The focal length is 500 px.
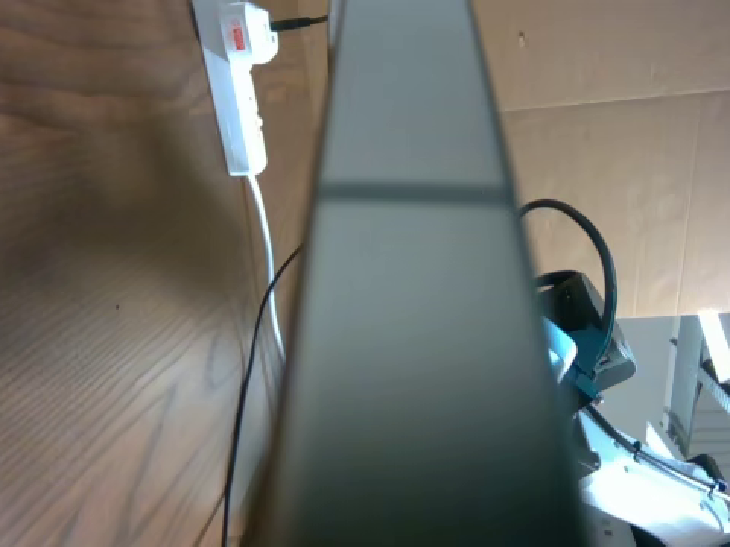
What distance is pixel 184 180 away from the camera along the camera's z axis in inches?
15.87

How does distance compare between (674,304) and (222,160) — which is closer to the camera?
(222,160)

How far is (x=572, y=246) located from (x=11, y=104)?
0.889 m

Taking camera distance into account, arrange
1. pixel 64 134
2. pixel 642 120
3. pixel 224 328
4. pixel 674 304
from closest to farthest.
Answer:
pixel 64 134
pixel 224 328
pixel 642 120
pixel 674 304

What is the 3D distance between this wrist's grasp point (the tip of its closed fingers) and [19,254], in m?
0.223

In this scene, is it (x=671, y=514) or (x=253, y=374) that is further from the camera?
(x=253, y=374)

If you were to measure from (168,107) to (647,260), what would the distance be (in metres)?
0.874

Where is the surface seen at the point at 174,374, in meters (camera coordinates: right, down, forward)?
(-0.139, 0.074, 0.367)

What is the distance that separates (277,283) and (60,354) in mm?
380

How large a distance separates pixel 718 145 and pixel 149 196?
90.5 cm

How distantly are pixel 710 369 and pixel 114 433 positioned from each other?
4.259 meters

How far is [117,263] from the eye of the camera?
1.020 ft

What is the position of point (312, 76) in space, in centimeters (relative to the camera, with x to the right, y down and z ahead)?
(-9.4, -35.7, 90.0)

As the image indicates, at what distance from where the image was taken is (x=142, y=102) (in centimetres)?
35.1

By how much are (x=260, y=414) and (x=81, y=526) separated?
0.278 metres

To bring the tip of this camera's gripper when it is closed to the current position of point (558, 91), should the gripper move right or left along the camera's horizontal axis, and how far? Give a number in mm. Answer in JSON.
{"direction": "right", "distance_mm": 325}

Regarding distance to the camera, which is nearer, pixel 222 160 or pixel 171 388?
pixel 171 388

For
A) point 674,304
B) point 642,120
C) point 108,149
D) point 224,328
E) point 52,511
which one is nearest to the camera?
point 52,511

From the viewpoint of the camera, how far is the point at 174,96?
396 millimetres

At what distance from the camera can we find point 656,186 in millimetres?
857

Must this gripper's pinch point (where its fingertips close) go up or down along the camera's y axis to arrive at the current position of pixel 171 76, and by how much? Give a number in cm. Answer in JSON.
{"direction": "up", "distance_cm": 18.8}

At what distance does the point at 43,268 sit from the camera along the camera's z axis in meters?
0.252

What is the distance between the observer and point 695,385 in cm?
370.5

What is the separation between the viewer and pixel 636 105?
808 millimetres

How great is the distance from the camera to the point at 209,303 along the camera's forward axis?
1.415 ft

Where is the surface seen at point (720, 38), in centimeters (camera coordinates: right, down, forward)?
(56.4, -37.3, 75.1)

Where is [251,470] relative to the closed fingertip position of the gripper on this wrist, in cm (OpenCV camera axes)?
(-11.6, 16.4, 40.4)
